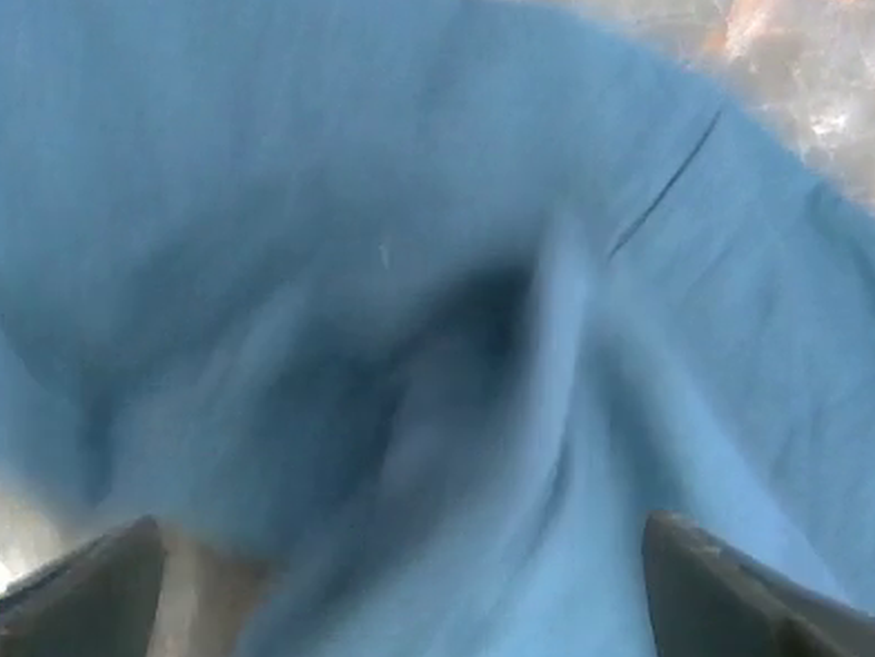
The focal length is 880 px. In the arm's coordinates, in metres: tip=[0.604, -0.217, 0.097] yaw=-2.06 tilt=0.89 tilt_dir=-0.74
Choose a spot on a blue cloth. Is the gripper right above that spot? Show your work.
Blue cloth: at (270, 241)
Spot straight below the gripper: (315, 491)
Gap right in the picture ≈ -0.012 m
Gap up in the picture ≈ 0.063 m
Picture right, in the arm's axes = (cos(yaw), sin(yaw)) = (cos(-2.06), sin(-2.06)) = (-0.470, -0.883)
Picture up, in the arm's axes = (-sin(yaw), cos(yaw)) = (0.883, -0.470)
Move = gap right × picture right + gap up × picture up = -0.012 × (-0.470, -0.883) + 0.063 × (0.883, -0.470) = (0.061, -0.019) m
Target = tip + move = (0.604, -0.217) + (0.061, -0.019) = (0.665, -0.236) m
Distance to move = √(0.061² + (-0.019)²) = 0.064 m
Lined up (within 0.02 m)? 0.064 ≥ 0.02, so no
